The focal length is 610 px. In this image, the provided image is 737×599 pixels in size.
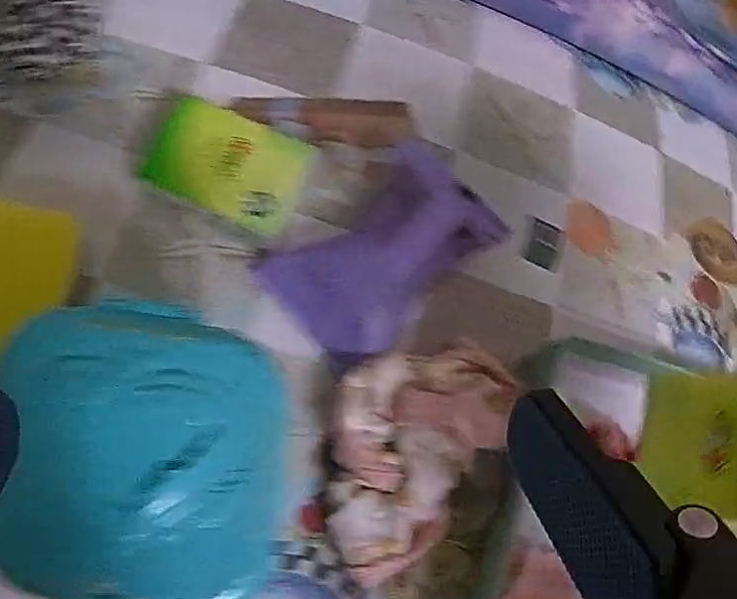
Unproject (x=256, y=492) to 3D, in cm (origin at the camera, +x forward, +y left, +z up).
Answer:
(15.1, 2.7, -5.0)

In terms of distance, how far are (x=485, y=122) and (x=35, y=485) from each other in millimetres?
273

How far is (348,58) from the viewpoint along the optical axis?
306mm

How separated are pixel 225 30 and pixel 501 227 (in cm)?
17.5

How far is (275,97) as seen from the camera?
287mm

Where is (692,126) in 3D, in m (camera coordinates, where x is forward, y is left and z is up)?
(0.365, -0.227, 0.108)

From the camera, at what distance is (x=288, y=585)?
0.22 meters

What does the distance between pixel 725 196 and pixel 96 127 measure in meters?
0.38

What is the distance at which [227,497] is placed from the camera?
0.483ft

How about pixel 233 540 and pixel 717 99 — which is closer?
pixel 233 540

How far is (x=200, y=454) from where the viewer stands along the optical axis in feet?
0.48

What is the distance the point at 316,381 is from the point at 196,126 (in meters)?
0.12

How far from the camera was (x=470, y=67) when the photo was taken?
0.33 meters

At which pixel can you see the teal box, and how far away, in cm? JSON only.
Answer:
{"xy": [143, 456], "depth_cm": 14.3}

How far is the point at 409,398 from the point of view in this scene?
237mm

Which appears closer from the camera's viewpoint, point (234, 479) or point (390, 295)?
point (234, 479)

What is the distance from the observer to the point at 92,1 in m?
0.28

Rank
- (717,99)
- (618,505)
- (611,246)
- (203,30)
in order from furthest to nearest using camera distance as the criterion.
1. (717,99)
2. (611,246)
3. (203,30)
4. (618,505)
